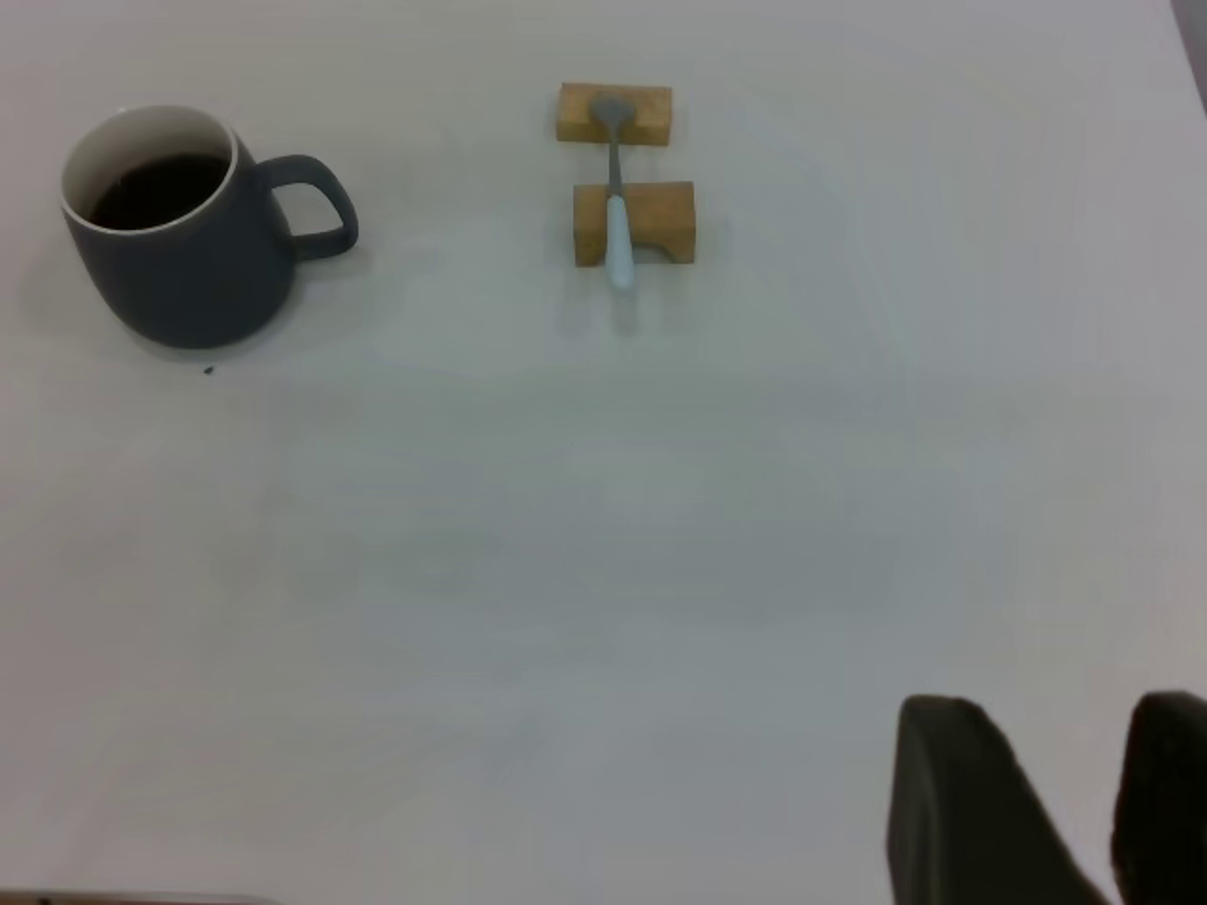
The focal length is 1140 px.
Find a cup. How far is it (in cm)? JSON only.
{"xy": [180, 246], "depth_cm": 51.4}
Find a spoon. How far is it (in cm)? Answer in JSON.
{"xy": [615, 198], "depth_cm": 58.1}
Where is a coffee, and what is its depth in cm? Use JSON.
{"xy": [151, 187], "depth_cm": 55.4}
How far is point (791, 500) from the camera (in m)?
0.54
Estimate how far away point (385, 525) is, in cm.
53.3
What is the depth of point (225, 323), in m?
0.56
